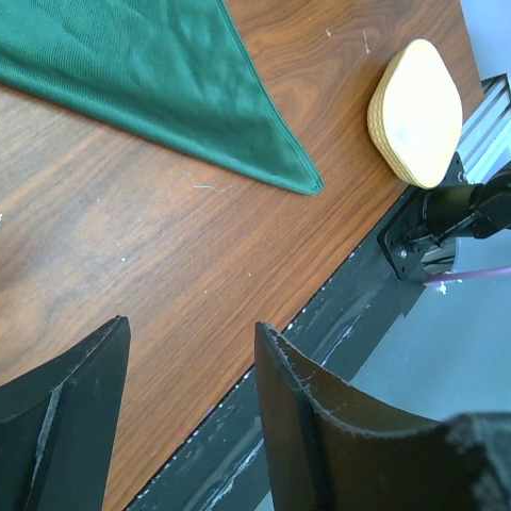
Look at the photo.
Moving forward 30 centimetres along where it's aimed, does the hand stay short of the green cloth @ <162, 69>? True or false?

False

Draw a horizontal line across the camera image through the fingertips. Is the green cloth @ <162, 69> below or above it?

Above

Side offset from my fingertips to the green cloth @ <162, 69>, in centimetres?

Left by 2.9 centimetres

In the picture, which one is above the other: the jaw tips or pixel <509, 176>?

Pixel <509, 176>

